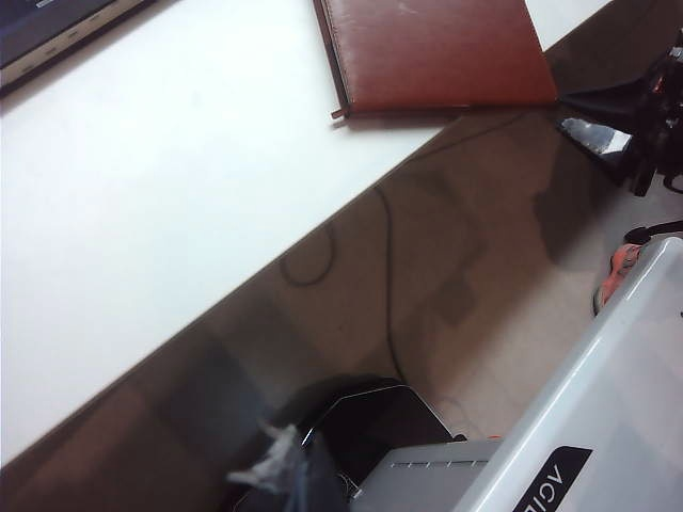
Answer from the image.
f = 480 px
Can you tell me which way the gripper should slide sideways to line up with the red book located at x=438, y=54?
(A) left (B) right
(B) right
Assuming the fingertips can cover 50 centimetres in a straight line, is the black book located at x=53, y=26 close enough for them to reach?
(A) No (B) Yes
(B) Yes
